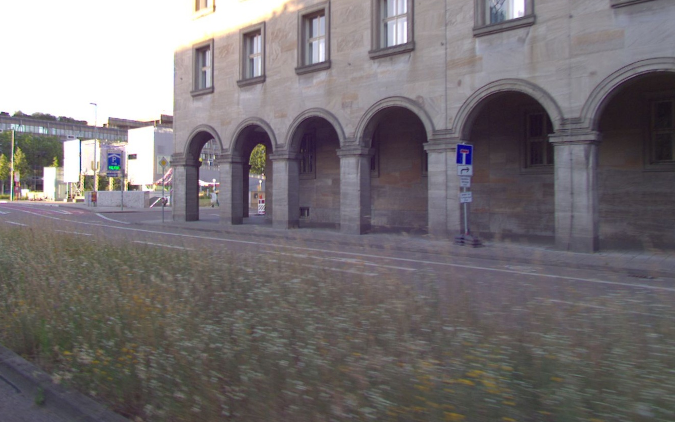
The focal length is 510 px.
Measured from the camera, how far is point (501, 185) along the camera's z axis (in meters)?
19.0

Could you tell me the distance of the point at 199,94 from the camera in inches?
947

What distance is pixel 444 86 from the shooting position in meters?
16.4

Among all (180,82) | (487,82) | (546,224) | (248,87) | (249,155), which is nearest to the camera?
(487,82)

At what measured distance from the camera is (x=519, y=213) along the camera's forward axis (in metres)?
18.6

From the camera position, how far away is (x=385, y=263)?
1270 cm

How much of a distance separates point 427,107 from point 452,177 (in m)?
2.51

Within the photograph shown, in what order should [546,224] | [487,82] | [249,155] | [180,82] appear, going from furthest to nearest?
1. [249,155]
2. [180,82]
3. [546,224]
4. [487,82]

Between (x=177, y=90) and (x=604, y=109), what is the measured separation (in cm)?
1942

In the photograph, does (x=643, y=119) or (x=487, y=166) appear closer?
(x=643, y=119)

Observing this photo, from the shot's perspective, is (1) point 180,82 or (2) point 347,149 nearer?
(2) point 347,149

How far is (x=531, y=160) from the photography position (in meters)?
18.5

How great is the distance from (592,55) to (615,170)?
448cm

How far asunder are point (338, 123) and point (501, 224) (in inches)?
270

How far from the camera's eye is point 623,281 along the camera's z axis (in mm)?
10746

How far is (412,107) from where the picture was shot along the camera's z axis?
17.1 metres

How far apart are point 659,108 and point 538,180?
13.1ft

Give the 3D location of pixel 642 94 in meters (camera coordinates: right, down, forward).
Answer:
(9.22, -3.48, 16.19)

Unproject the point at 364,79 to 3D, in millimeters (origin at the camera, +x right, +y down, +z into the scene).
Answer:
(961, -4630, 18218)

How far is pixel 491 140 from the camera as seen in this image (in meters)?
19.1

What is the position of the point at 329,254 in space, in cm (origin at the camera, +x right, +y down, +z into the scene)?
(-26, 120, 1459)

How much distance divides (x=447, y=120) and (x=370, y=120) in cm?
297
